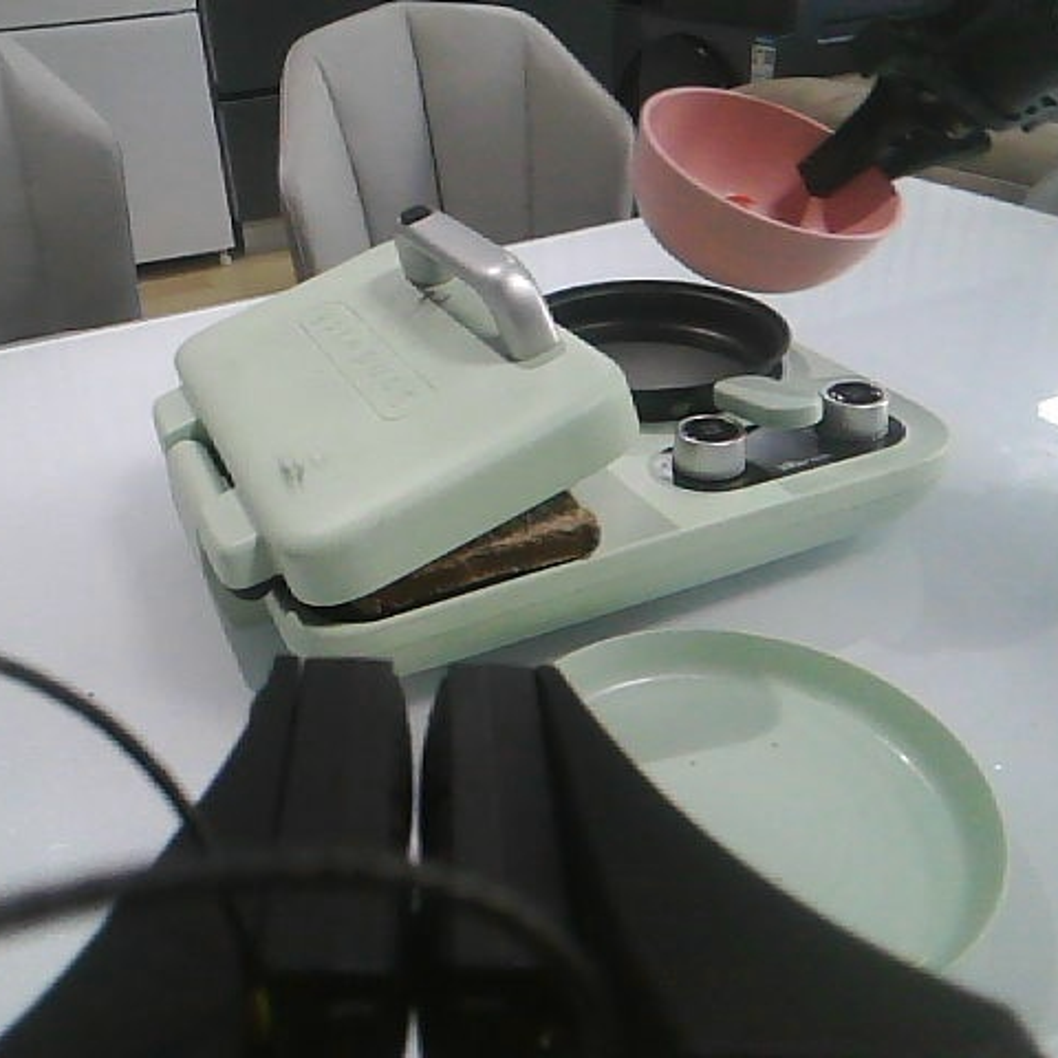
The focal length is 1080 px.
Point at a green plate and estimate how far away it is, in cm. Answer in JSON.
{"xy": [794, 754], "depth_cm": 42.9}
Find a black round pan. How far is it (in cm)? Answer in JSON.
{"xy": [677, 336], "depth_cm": 67.3}
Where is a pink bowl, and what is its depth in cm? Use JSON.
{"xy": [726, 203], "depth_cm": 48.6}
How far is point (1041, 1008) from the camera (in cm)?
33.9
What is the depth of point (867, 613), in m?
0.512
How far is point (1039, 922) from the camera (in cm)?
36.5
